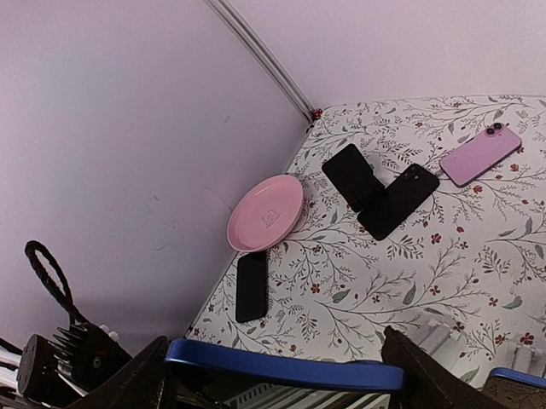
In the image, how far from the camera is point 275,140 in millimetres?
758

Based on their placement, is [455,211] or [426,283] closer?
[426,283]

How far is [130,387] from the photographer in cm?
6.0

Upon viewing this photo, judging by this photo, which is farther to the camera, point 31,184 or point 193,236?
point 193,236

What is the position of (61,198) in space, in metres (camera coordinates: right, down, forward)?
(-0.403, -0.009, 0.451)

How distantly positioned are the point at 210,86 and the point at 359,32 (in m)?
0.349

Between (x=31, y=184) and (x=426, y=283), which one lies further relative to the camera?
(x=31, y=184)

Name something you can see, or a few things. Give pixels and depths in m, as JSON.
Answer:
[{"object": "black phone", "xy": [252, 285], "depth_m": 0.544}, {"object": "pink plate", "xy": [266, 214], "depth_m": 0.640}, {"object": "pink phone", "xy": [479, 153], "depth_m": 0.388}]

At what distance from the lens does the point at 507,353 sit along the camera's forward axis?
22.9cm

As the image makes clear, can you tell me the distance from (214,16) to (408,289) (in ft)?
2.289

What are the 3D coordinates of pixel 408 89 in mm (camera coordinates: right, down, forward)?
(294, -248, 559)

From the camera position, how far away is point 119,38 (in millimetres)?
469

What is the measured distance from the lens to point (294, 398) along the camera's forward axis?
7.0cm

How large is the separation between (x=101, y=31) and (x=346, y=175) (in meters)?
0.557

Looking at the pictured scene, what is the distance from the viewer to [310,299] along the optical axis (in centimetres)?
45.6

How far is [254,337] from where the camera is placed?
474mm

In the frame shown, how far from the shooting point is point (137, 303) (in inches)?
22.55

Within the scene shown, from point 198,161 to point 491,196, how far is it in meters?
0.575
